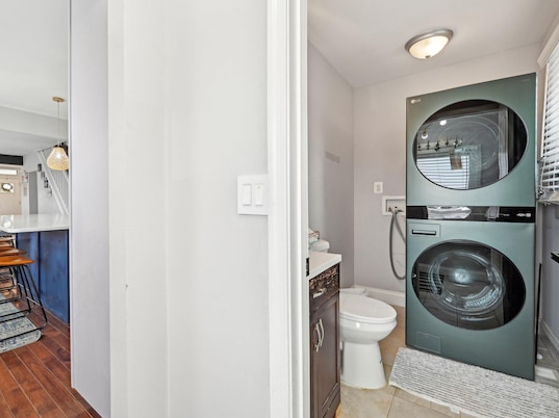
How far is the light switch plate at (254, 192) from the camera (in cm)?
89.6
